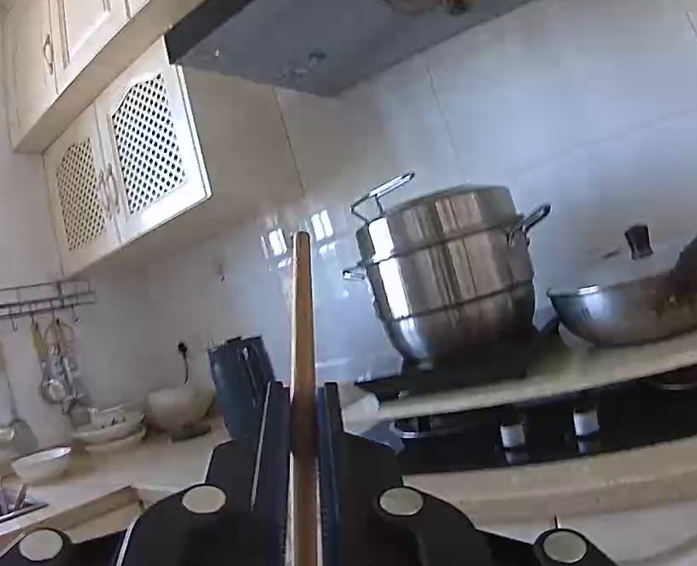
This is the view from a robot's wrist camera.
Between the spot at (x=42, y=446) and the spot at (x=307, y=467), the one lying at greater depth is the spot at (x=42, y=446).
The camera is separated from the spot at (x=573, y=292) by 67.3 cm.
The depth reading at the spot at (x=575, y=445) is 58.8 cm.
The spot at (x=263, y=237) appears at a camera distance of 145.1 cm.
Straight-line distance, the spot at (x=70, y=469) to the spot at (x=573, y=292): 122.1 cm.
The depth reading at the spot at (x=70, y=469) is 116.3 cm.
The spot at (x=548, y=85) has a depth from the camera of 98.4 cm.
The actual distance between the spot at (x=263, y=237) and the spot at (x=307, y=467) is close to 136.3 cm.
